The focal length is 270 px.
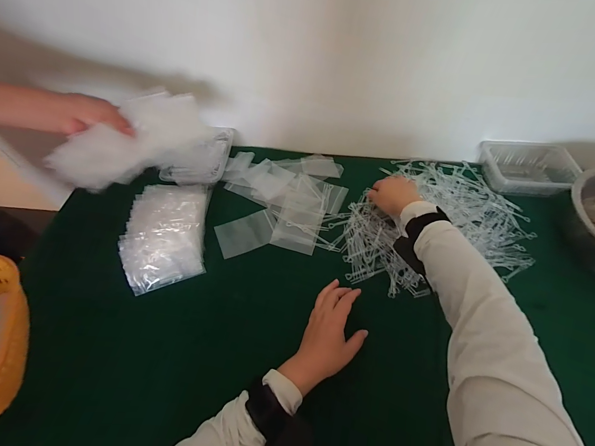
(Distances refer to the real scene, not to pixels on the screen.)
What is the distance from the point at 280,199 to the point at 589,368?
0.61m

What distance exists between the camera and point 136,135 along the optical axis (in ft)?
1.47

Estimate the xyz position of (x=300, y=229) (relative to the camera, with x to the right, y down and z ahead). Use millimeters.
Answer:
(7, 13, 548)

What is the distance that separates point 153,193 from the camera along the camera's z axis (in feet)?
1.73

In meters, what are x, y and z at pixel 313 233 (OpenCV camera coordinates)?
(0.033, 0.021, 0.545)

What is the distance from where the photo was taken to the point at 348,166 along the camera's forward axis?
2.144ft

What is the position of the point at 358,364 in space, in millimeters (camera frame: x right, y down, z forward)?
(108, 249, 481)

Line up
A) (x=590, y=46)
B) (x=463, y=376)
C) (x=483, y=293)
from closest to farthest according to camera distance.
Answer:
(x=463, y=376), (x=483, y=293), (x=590, y=46)

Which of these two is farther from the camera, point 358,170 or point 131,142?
point 358,170

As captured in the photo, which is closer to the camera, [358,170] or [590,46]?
[358,170]

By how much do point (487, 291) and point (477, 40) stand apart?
72.8cm

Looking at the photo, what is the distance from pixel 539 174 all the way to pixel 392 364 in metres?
0.55

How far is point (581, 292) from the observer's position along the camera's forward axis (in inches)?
19.18

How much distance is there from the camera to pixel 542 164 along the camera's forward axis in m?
0.62

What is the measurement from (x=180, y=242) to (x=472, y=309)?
44.2 centimetres

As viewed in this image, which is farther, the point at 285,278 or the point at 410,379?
the point at 285,278

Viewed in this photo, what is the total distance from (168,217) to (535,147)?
0.79 meters

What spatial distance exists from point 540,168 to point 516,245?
0.774 ft

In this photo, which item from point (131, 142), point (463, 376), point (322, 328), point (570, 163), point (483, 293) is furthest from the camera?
point (570, 163)

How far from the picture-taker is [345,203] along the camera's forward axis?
58.6 cm

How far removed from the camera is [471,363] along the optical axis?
10.79 inches

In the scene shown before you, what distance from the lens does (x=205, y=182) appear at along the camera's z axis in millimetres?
565

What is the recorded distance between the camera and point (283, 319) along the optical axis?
0.51m
